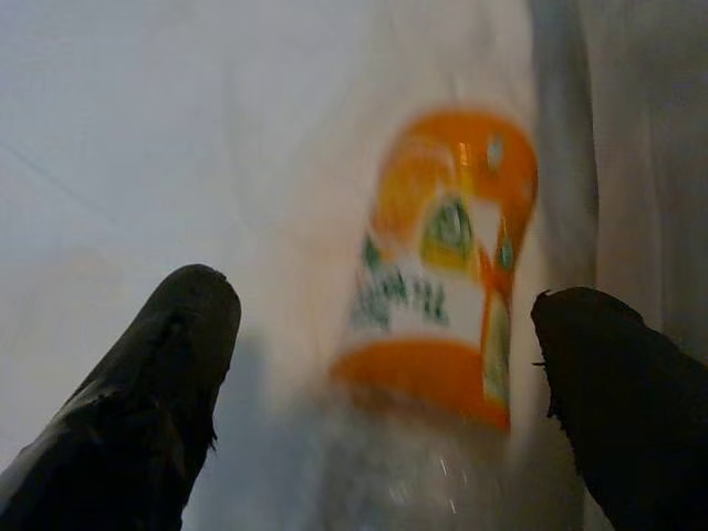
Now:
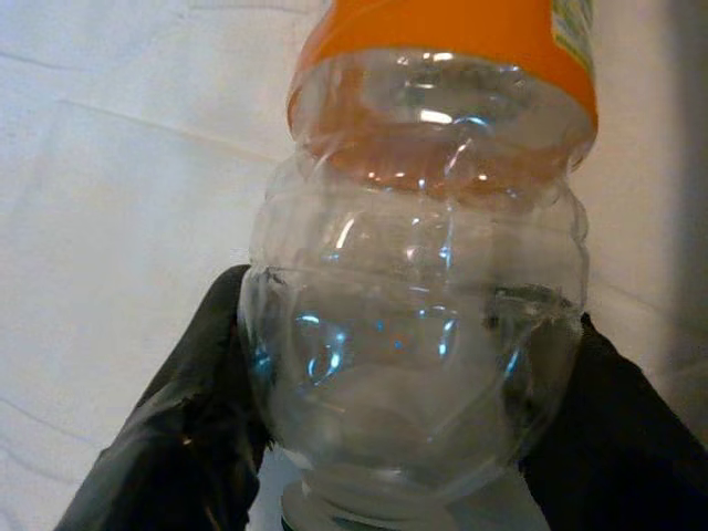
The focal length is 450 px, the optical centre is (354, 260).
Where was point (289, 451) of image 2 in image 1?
out of view
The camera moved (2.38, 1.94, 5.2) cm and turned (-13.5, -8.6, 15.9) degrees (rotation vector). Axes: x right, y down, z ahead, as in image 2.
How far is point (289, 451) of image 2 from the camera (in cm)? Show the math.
Same point in image 1: out of view, so can't triangulate
Depth by eye ≈ 7.0 cm
